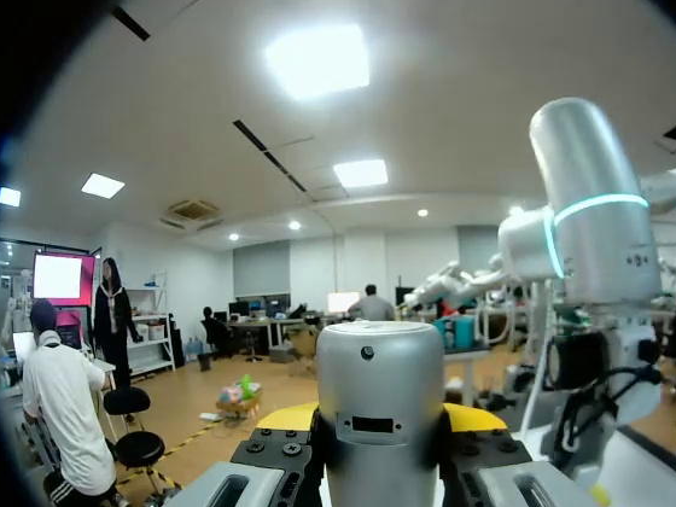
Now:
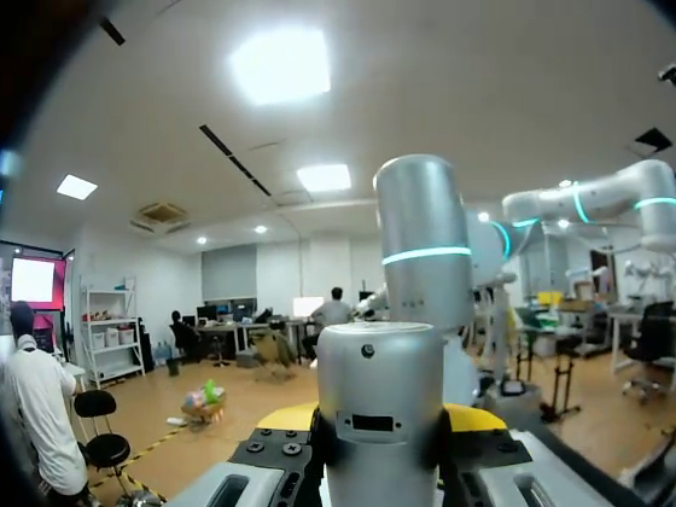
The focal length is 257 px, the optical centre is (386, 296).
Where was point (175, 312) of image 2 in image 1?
[207, 307]
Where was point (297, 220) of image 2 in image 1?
[332, 216]
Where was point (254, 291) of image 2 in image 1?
[287, 287]
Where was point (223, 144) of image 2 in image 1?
[258, 139]
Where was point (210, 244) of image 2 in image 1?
[243, 240]
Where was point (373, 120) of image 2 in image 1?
[411, 114]
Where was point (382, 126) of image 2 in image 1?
[419, 120]
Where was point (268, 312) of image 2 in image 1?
[302, 307]
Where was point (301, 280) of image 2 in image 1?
[335, 276]
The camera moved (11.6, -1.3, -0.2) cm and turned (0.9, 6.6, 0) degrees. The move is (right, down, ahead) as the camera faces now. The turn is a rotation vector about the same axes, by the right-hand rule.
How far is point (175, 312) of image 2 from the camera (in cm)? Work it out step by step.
Same point in image 1: (207, 307)
Lens distortion: too large to triangulate
Depth ≈ 386.8 cm
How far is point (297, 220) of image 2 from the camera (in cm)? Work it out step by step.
Same point in image 1: (332, 216)
Lens distortion: too large to triangulate
Depth ≈ 404.8 cm
